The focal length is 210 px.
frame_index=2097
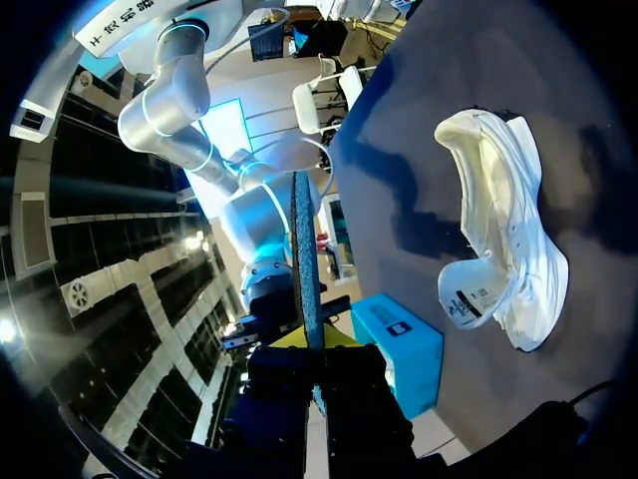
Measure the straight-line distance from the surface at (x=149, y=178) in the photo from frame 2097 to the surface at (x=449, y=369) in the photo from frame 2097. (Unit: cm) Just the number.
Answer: 669.5
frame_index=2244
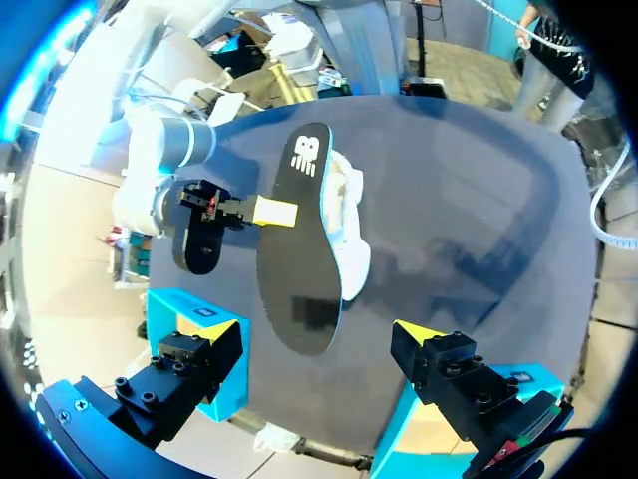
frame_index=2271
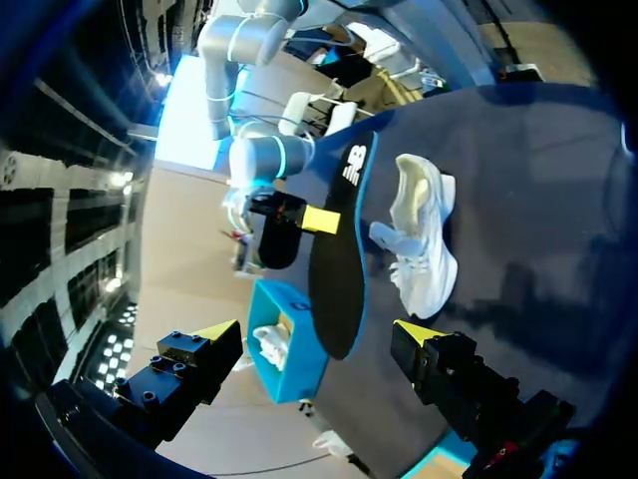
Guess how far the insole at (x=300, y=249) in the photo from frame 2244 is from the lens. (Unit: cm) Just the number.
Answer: 20.0
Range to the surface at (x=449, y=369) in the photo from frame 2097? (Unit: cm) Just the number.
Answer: 37.3
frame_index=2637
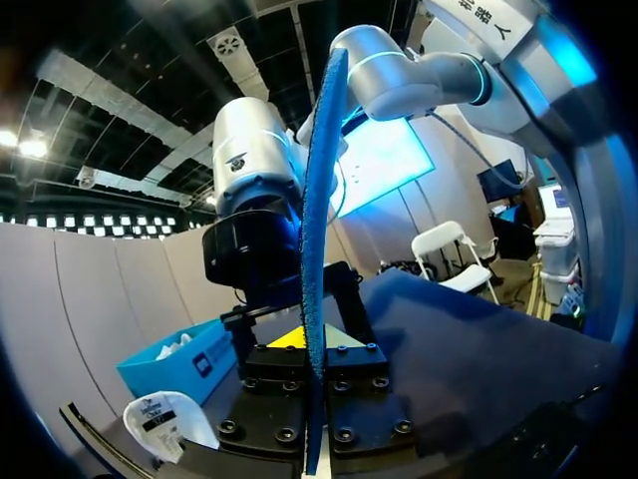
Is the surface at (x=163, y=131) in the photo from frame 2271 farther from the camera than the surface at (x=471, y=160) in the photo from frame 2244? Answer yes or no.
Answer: Yes.
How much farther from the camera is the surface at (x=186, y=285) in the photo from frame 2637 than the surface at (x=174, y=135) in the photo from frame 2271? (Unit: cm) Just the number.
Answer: 78.4
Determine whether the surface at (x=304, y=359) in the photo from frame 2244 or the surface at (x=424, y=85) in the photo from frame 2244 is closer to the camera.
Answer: surface at (x=304, y=359) in the photo from frame 2244
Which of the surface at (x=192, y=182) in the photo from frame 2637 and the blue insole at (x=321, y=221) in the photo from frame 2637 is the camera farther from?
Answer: surface at (x=192, y=182) in the photo from frame 2637
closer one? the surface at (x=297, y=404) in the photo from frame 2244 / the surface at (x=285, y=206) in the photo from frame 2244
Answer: surface at (x=285, y=206) in the photo from frame 2244
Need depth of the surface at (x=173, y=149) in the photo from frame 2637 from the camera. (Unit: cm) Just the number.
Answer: 415.0
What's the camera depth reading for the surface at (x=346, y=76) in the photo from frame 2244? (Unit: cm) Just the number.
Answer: 70.7
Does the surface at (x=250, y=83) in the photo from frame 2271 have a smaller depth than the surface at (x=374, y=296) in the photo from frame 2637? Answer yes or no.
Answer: No.
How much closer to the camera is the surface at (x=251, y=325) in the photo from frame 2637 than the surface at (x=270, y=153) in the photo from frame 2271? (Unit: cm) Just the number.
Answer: 20.9
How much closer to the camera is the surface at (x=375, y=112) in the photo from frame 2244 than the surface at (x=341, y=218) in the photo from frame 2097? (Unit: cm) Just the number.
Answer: 138.6
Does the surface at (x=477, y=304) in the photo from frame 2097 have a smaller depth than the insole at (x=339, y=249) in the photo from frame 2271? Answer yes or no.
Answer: Yes.
